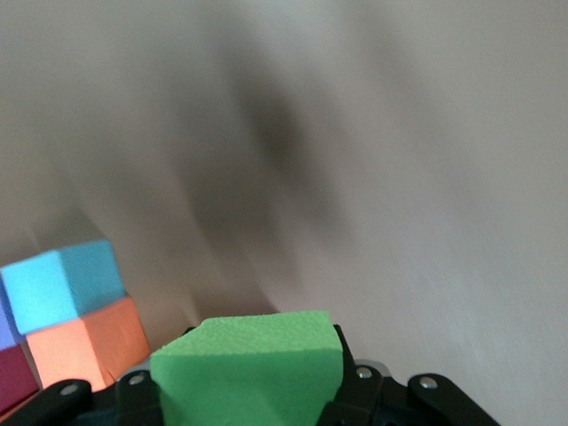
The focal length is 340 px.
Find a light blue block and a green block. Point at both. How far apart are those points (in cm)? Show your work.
Light blue block: at (58, 286), depth ≈ 27.7 cm
Green block: at (263, 370), depth ≈ 10.3 cm
Gap across the image ≈ 17.9 cm
Depth gap = 27.7 − 10.3 = 17.4 cm
Distance = √(gap across the image² + depth gap²) = √(17.9² + 17.4²) = 25.0 cm
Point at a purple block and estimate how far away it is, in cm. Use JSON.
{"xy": [19, 385], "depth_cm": 34.5}
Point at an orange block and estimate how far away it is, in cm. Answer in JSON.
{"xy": [93, 348], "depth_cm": 27.3}
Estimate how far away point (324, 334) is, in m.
0.122
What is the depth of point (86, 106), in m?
0.328
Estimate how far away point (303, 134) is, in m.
0.288
